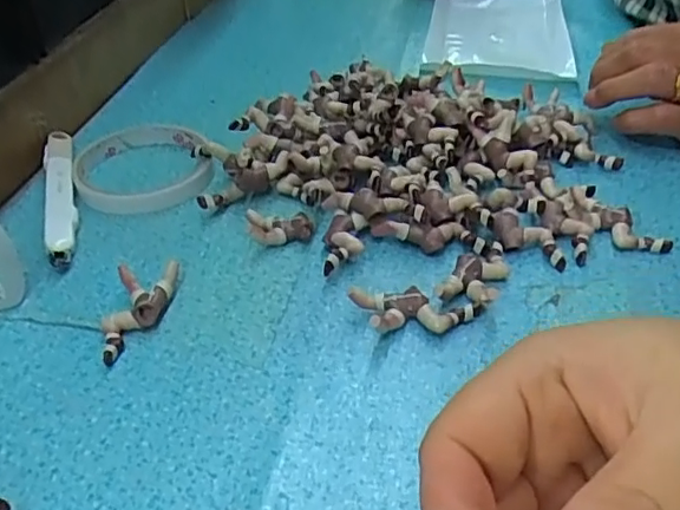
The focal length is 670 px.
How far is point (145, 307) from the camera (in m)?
0.303
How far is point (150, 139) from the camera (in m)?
0.411
